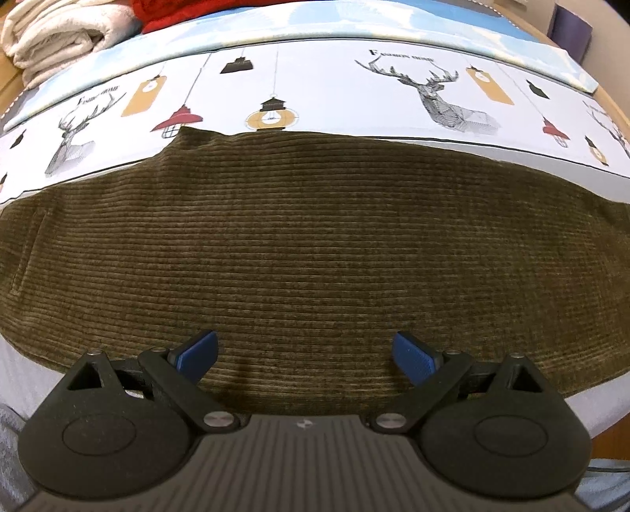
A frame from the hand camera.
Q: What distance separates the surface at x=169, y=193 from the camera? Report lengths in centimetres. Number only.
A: 26.7
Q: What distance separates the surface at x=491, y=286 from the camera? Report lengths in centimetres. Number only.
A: 22.4
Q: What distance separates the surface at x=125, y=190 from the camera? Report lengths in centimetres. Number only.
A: 27.0
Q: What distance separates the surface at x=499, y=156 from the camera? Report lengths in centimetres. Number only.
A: 31.7
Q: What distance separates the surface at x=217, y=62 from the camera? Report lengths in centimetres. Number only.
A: 43.9
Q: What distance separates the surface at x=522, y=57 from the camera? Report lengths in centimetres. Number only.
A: 49.7
